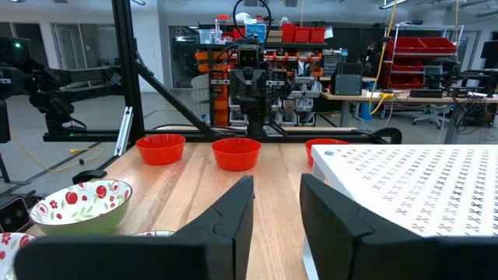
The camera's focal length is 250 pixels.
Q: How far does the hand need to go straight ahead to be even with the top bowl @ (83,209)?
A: About 0.236 meters.
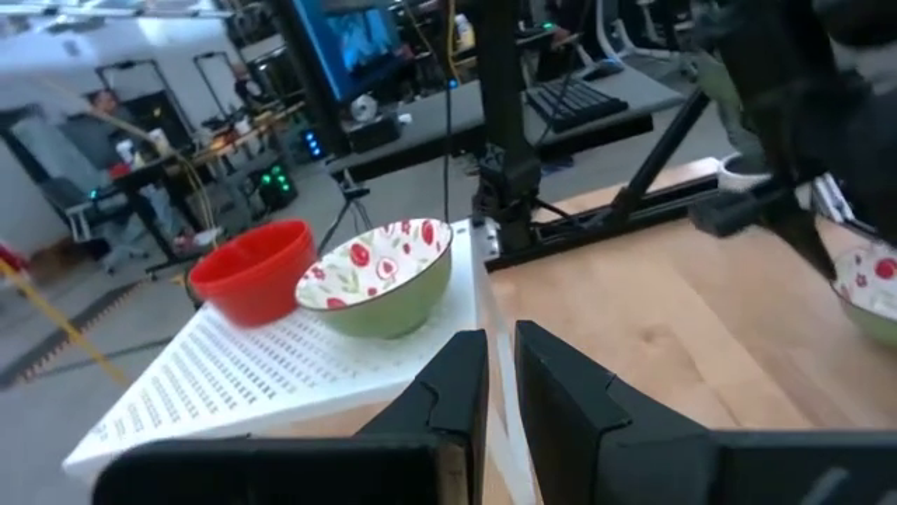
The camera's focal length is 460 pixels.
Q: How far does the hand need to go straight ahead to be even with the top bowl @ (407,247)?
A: About 0.267 meters.
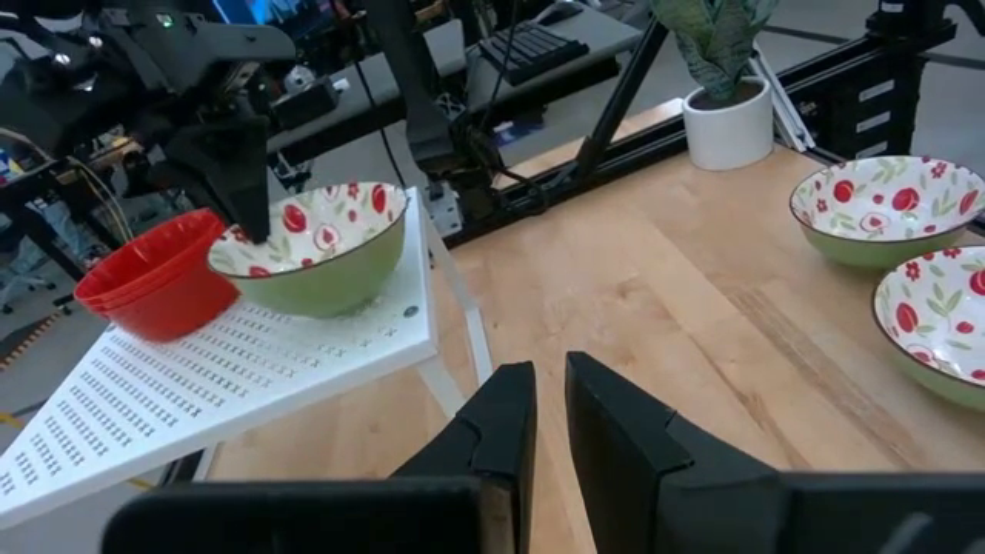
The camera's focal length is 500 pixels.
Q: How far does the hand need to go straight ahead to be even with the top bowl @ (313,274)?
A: About 0.154 meters.
